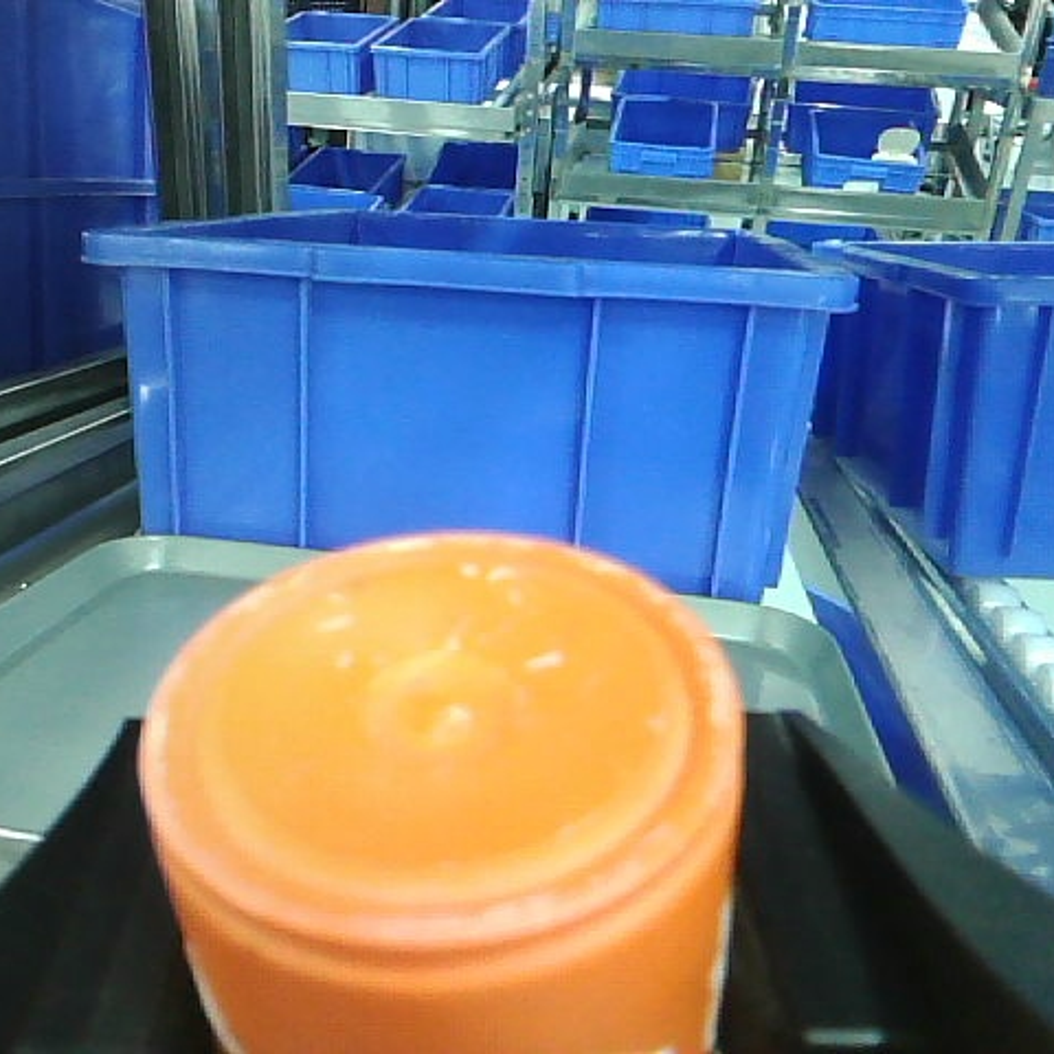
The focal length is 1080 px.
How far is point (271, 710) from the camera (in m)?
0.09
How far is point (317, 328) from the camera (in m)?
0.52
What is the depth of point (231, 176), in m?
1.00
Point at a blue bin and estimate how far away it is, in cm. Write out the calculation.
Position in the image: (598, 383)
Edges: (130, 348), (802, 423)
Span in the image = √((802 - 130)² + (423 - 348)²) = 676 px
True span ≈ 32.7 cm
Depth = focal length · true span / span in the image = 1080 · 32.7 / 676 = 52.2 cm
